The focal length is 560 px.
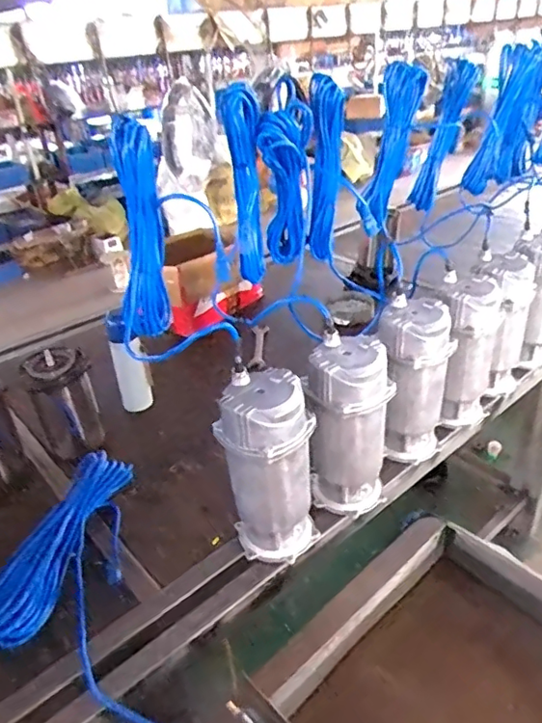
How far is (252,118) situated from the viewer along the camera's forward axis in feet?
3.293

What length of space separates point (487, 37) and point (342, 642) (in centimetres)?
157.1

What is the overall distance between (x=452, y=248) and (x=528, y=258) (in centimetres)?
28.3

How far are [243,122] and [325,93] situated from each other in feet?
0.661

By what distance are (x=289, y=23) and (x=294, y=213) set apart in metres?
0.354

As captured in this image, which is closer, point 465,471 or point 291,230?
point 291,230

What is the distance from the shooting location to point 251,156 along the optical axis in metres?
1.048

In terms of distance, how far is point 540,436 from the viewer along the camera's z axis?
5.815 feet

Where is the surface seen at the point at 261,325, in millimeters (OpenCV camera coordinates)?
(-26, -103, 1587)

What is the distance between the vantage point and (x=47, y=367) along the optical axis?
1101 millimetres

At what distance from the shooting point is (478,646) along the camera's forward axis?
95.7 cm

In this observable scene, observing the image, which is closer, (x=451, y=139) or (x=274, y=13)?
(x=274, y=13)

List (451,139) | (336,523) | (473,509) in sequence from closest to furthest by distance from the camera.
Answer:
(336,523)
(451,139)
(473,509)

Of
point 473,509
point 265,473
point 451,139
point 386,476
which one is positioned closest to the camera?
point 265,473

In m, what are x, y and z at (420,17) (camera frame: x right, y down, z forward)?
(0.346, -0.793, 1.290)

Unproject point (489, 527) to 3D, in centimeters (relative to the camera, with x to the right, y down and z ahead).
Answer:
(70.6, 53.8, 180.6)

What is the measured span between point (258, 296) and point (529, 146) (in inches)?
37.42

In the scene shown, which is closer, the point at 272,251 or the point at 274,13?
the point at 274,13

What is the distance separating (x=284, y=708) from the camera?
760 mm

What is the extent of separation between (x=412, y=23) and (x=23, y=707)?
1.491 metres

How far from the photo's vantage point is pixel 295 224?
123.9 cm

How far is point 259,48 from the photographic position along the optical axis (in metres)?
1.031

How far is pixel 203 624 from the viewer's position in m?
0.828
